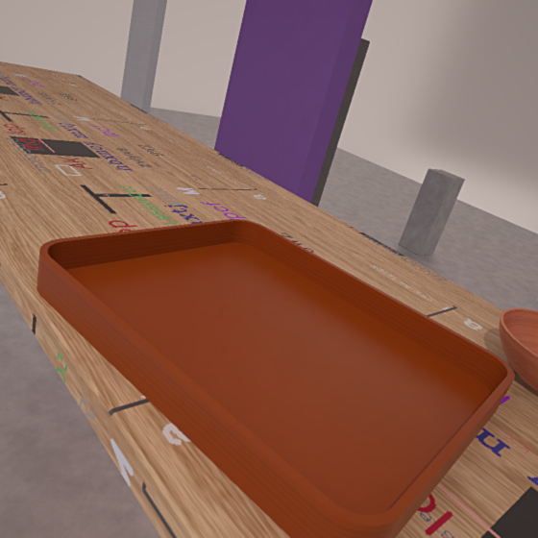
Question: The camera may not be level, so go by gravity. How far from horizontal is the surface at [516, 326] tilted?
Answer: 60 degrees

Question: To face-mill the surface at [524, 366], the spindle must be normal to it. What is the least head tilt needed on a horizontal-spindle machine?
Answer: 33 degrees

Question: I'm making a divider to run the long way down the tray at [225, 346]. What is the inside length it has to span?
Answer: 12.4 in

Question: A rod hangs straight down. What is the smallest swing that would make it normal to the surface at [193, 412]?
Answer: 90 degrees

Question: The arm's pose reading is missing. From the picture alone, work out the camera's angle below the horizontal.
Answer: 23 degrees

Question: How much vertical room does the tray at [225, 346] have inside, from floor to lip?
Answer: 1.1 in

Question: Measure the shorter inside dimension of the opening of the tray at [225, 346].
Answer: 9.9 in

